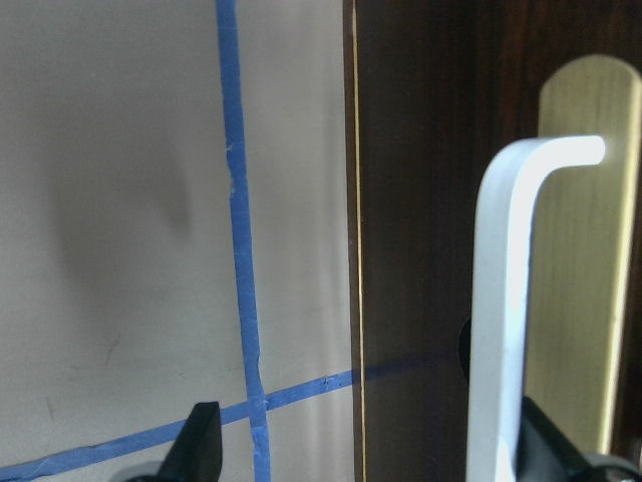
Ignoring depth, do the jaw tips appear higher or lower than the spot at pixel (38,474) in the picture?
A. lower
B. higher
B
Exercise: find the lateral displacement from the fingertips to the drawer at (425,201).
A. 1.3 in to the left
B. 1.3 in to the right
B
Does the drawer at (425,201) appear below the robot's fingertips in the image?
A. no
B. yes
A
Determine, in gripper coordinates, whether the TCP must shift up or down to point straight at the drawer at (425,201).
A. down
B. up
B
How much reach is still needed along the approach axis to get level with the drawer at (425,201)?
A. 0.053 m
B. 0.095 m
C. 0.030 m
A
